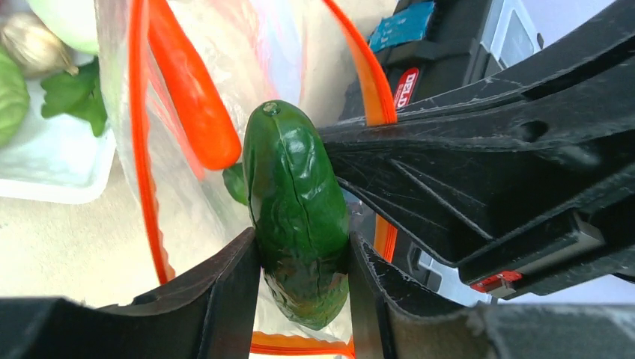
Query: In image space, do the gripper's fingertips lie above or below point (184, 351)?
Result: above
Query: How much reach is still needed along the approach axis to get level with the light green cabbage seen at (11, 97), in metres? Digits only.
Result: 0.118
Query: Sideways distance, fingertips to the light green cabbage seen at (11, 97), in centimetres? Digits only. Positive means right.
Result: -21.7
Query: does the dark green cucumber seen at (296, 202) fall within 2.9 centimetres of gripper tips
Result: no
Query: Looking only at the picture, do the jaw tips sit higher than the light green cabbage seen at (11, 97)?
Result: no
